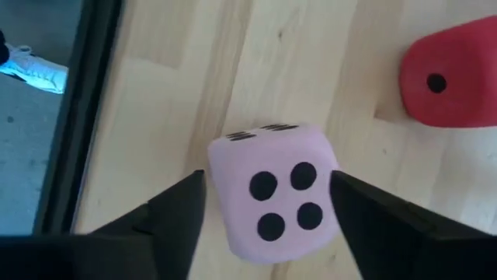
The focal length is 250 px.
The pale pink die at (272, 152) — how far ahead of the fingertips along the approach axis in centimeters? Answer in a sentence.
The fingertips would draw even with the pale pink die at (272, 152) after a forward move of 4.1 centimetres.
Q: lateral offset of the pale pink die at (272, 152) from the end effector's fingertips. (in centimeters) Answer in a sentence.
The side-to-side move that centers the gripper on the pale pink die at (272, 152) is 0.4 centimetres right.
